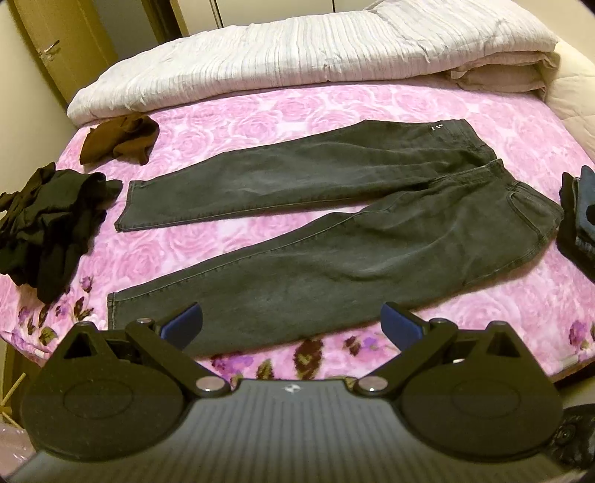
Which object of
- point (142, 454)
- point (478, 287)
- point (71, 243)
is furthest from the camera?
point (71, 243)

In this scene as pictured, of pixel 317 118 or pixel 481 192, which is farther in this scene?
pixel 317 118

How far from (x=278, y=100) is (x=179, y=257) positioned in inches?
20.13

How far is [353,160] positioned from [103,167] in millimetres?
749

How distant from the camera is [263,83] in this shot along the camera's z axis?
72.6 centimetres

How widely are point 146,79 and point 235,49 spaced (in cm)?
34.2

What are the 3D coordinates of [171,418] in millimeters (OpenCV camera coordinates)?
(-26, 38, 46)

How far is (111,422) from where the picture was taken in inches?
1.56

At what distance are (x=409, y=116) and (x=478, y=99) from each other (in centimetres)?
28.3

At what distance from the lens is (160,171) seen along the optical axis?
2.106ft

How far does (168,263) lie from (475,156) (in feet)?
2.184

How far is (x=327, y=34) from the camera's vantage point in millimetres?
738

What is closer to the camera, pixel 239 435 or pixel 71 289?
pixel 239 435

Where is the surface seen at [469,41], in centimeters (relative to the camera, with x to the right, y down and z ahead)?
(51.4, -57.4, 52.8)

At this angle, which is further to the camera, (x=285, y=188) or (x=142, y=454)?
(x=285, y=188)

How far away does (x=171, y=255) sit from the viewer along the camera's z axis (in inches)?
19.73

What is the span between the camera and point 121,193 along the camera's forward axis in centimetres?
63.1

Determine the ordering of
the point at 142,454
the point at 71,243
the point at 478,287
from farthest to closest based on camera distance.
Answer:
1. the point at 71,243
2. the point at 478,287
3. the point at 142,454

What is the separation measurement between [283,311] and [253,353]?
0.079 meters

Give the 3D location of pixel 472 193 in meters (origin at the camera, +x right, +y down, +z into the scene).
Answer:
(0.342, -0.085, 0.442)

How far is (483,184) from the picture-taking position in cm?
44.5

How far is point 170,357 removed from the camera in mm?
72

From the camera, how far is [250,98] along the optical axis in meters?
0.751
